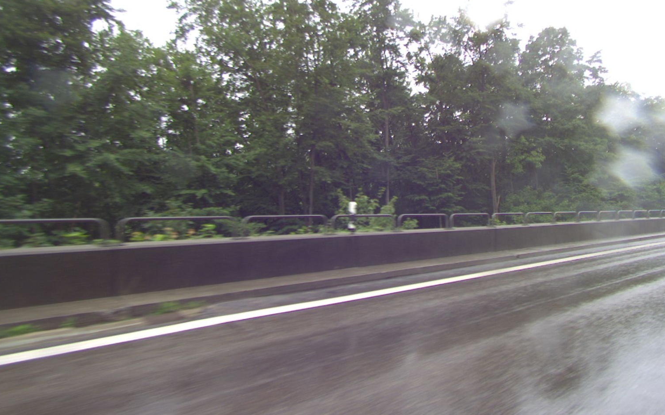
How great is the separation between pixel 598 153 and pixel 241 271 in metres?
37.2

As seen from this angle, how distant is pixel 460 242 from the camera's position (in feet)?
38.0

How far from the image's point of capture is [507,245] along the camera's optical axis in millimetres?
12988

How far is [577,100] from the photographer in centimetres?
3818

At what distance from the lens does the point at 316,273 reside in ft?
27.9

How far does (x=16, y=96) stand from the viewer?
16.0m

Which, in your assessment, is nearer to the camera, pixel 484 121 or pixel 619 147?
pixel 484 121

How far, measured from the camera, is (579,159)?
127 feet

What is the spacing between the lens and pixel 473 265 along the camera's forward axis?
34.3 feet

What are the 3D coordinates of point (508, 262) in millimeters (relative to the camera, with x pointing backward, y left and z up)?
(-11016, -4554, -1376)

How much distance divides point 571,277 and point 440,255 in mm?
3203

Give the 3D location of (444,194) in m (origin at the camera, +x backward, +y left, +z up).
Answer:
(-30.53, -7.97, 0.86)

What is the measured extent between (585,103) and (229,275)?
156ft

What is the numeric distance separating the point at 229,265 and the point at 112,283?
1.78 metres

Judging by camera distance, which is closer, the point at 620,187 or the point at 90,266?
the point at 90,266

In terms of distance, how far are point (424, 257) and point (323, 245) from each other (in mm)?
3071

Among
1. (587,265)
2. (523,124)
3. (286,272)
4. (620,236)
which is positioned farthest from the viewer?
(523,124)

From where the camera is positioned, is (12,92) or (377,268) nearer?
(377,268)

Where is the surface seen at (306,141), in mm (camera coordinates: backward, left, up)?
(-24520, 1425, 3561)

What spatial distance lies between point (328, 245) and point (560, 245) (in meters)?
9.02

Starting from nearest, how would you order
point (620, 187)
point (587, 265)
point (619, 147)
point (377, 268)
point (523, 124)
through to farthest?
1. point (377, 268)
2. point (587, 265)
3. point (620, 187)
4. point (523, 124)
5. point (619, 147)

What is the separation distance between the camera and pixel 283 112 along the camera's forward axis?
2285 cm

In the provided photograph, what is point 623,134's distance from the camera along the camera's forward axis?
142ft
